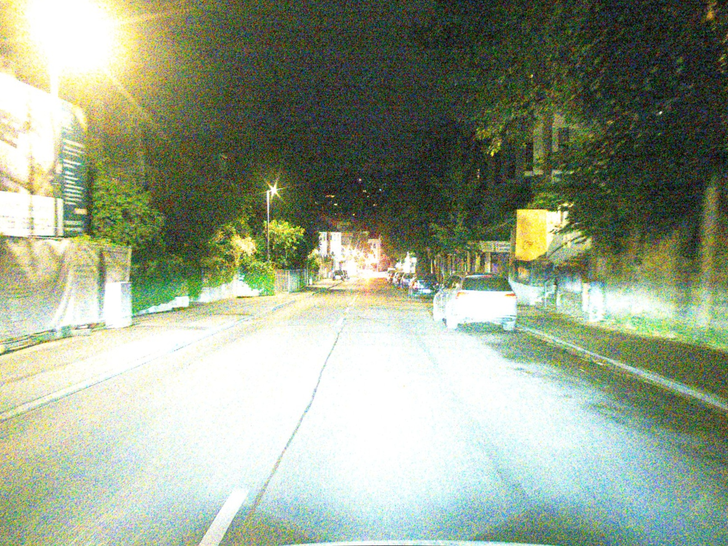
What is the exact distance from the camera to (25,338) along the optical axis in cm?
1436

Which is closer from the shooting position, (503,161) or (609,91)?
(609,91)

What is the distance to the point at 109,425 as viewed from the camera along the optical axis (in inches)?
297

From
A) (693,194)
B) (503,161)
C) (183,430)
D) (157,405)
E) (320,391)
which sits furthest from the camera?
(503,161)

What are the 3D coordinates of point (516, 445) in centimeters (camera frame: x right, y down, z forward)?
(134, 145, 645)

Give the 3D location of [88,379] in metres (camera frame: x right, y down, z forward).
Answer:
(-3.97, 1.46, 10.76)

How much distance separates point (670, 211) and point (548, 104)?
10.00 m

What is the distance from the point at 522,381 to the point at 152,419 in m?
5.09

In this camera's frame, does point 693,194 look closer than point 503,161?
Yes

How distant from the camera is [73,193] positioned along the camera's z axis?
685 inches

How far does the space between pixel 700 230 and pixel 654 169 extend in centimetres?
157

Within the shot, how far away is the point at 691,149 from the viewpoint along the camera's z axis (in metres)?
13.4

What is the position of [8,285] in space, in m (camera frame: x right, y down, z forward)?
(-6.11, 0.21, 12.88)

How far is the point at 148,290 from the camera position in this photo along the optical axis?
2311cm

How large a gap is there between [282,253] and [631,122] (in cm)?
3473

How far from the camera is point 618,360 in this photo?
40.0 ft

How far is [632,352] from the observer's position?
12942 mm

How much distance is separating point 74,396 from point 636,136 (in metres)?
11.6

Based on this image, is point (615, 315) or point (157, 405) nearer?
point (157, 405)

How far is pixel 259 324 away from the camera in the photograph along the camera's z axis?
2117cm

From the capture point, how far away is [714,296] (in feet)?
44.0

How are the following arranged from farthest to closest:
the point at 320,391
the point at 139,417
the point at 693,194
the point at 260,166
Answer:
the point at 260,166 > the point at 693,194 > the point at 320,391 > the point at 139,417

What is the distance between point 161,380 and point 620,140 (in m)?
10.6
